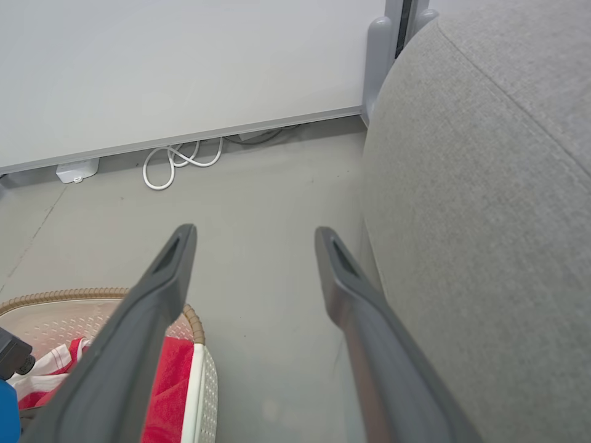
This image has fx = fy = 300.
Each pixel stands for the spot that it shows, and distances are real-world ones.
The segment joining point (282, 403) and point (167, 199) has a length of 45.5 centimeters.
Measured from the camera, point (282, 403) is 38.1 centimeters away.
The camera is separated from point (220, 261) by 52.0 centimeters.
